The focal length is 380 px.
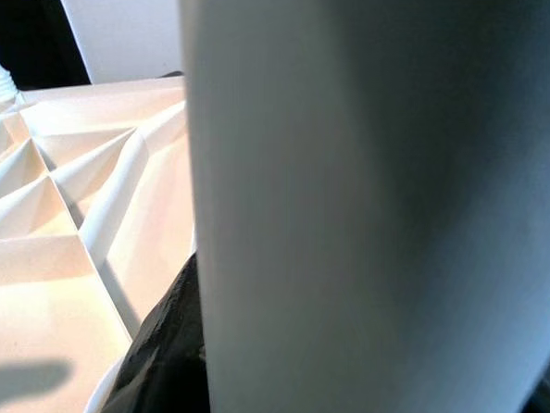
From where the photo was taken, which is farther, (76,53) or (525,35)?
(76,53)

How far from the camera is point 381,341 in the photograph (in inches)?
2.28

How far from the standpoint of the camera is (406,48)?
4.6cm

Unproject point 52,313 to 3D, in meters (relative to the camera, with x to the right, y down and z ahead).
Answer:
(-0.113, 0.054, 0.190)

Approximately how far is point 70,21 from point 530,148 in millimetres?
760

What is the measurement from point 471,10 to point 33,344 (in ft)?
0.690

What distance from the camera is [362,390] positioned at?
2.41 inches

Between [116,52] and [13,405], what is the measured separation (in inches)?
24.85

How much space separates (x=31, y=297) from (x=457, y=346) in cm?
21.4

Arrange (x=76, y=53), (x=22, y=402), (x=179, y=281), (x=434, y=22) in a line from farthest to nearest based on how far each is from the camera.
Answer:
(x=76, y=53), (x=22, y=402), (x=179, y=281), (x=434, y=22)

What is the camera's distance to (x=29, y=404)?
151 millimetres

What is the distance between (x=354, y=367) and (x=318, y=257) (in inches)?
0.78

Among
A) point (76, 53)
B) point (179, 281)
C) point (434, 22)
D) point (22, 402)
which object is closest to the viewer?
point (434, 22)

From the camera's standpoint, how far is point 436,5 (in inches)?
1.75

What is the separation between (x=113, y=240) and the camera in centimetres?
23.8

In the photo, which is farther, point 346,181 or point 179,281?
point 179,281

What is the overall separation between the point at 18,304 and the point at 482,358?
0.219 m

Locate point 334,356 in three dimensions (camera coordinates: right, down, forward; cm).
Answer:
(1.0, 2.4, 6.0)

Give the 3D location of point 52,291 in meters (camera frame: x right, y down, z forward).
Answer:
(-0.120, 0.046, 0.202)

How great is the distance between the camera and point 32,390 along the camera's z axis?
0.512 ft

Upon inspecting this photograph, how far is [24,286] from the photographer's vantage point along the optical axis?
0.674 feet

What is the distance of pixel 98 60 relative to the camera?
65.6 centimetres
